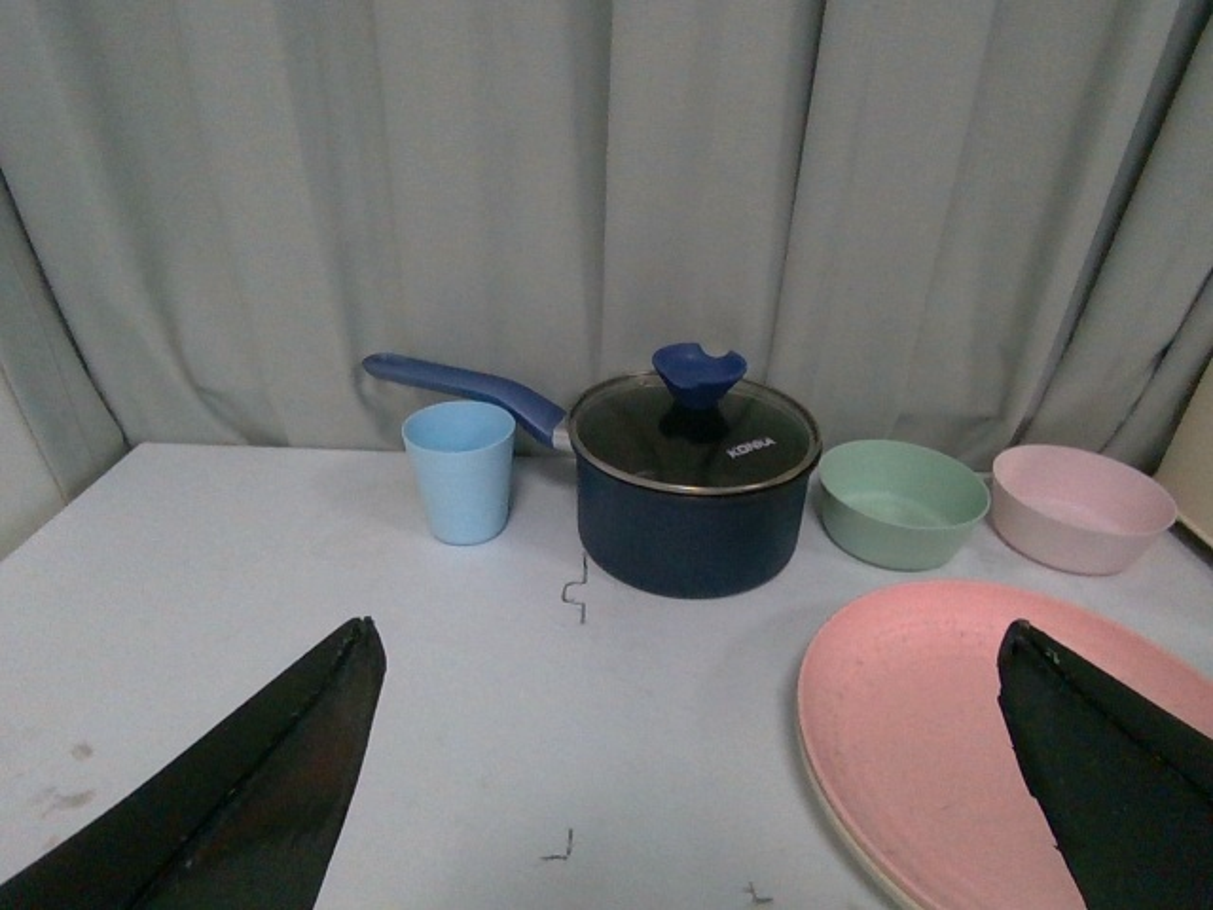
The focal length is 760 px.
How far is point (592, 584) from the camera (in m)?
0.51
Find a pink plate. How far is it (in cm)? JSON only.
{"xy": [903, 730], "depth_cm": 39.8}
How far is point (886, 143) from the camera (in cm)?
47.8
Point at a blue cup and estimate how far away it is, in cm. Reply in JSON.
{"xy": [474, 491], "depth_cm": 51.3}
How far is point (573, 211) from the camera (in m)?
0.51
